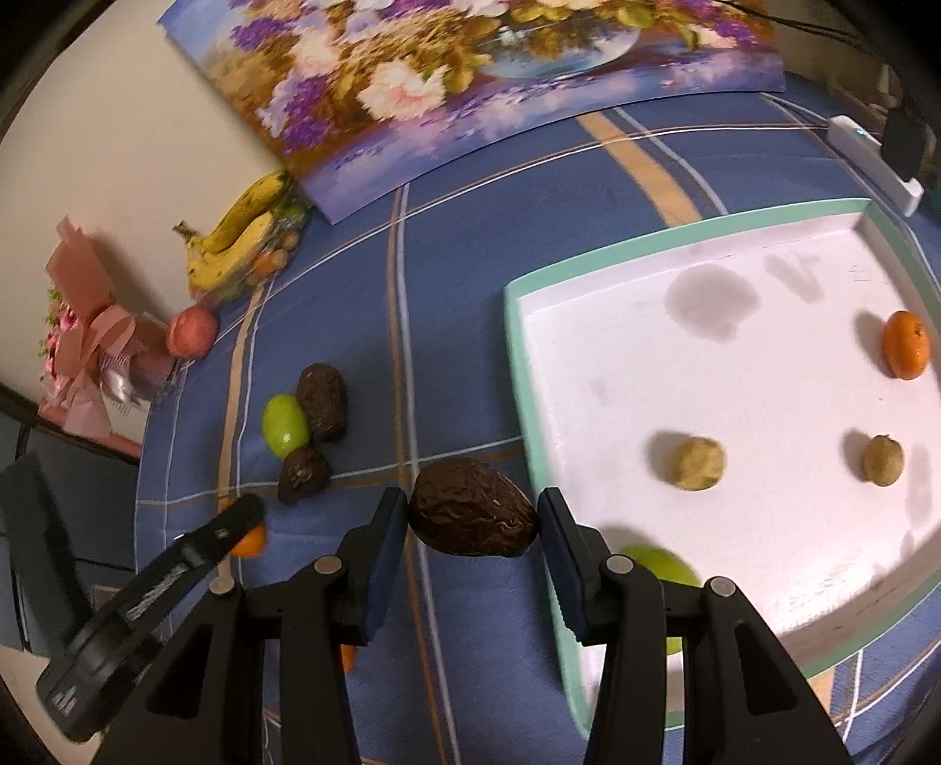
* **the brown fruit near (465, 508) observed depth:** 10.9 cm.
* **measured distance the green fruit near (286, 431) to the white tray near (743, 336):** 29.9 cm.
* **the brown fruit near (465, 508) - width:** 4.1 cm.
